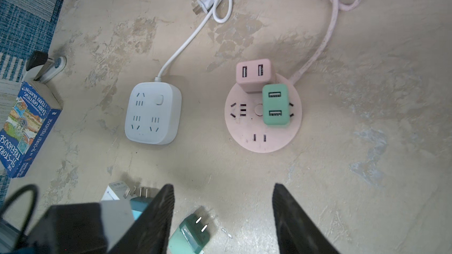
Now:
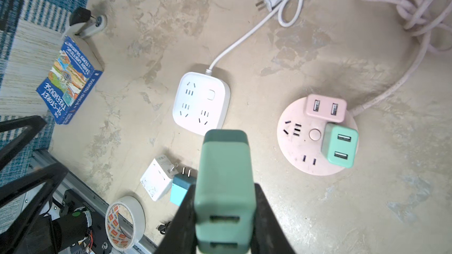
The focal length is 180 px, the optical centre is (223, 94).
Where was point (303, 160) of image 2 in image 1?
[254, 139]
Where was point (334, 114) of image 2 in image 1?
[261, 74]
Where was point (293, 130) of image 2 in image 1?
[240, 112]
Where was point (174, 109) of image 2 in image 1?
[126, 124]
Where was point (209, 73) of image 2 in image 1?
[157, 80]
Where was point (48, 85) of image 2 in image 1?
[2, 137]
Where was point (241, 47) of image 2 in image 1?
[187, 51]
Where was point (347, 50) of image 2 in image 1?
[277, 28]
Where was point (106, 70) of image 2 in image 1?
[65, 107]
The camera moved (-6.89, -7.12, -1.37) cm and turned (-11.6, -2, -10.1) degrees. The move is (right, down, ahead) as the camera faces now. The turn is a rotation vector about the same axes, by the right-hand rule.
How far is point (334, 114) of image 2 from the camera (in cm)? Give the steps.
Same point in image 1: (261, 74)
Lens distortion: small
Without the rotation = (261, 74) rotated by (11.6, 2, 10.1) degrees = (276, 44)
Shift in y = 44 - 114 = -70 px
Pixels from centre = 44 - 94 = -50 px
Depth = (focal length × move down - pixels from centre × move ahead) / shift = (180 × (-7.12) - (-50) × (-1.37)) / (-70) = (-1281.6 - 68.5) / (-70) = -1350.1 / (-70) = 19.3 cm
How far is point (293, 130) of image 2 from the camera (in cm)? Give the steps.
Same point in image 1: (240, 112)
Lens distortion: small
Without the rotation = (240, 112) rotated by (11.6, 2, 10.1) degrees = (246, 79)
Shift in y = 79 - 130 = -51 px
Pixels from centre = 79 - 94 = -15 px
Depth = (focal length × move down - pixels from centre × move ahead) / shift = (180 × (-7.12) - (-15) × (-1.37)) / (-51) = (-1281.6 - 20.55) / (-51) = -1302.15 / (-51) = 25.5 cm
